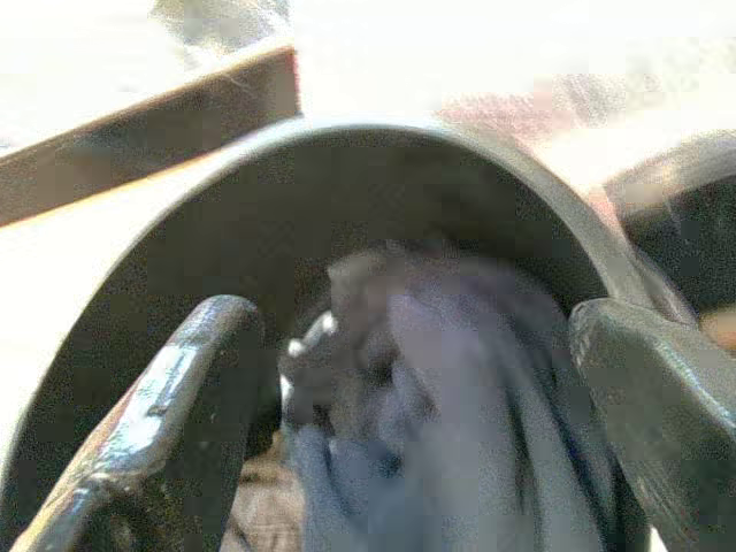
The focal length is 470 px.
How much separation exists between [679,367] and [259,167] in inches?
9.02

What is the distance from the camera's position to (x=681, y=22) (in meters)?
0.192

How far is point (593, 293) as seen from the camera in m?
0.159

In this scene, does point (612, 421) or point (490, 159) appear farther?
point (490, 159)

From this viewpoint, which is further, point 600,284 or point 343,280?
point 343,280

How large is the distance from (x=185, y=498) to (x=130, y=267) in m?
0.243

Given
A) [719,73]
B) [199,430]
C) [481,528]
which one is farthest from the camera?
[719,73]

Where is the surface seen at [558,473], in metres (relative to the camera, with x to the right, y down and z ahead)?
(0.060, 0.063, 0.149)

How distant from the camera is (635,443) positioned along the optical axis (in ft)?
0.263

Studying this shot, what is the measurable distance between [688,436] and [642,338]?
0.051ft

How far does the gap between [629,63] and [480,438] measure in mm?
178

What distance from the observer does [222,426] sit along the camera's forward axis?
2.91 inches

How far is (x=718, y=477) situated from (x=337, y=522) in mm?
163

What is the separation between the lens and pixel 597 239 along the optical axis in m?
0.154

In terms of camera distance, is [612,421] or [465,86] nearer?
[612,421]

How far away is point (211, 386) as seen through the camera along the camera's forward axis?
0.230 feet

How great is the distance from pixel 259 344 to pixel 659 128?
23.4 centimetres

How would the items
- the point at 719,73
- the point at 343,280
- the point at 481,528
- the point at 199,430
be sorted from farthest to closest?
the point at 343,280 > the point at 719,73 > the point at 481,528 > the point at 199,430

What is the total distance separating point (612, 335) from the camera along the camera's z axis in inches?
3.31

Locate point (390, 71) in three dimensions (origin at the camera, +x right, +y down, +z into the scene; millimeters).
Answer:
(9, -102, 234)

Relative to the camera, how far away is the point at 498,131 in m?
0.241

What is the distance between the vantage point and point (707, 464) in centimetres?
6.3

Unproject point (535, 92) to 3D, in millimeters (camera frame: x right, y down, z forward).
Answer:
(79, -89, 226)
